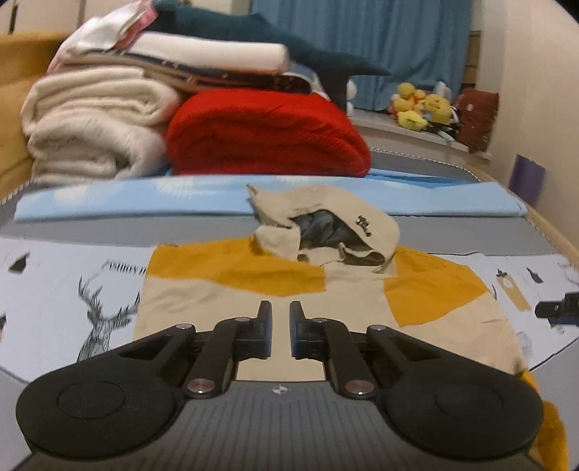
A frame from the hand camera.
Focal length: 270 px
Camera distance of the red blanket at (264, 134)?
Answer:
~64.2 cm
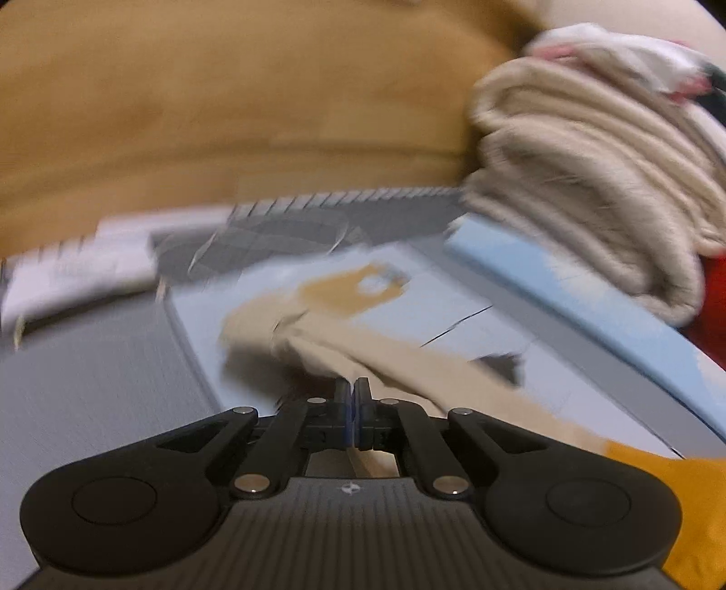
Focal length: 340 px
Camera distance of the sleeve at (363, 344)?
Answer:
~27.6 cm
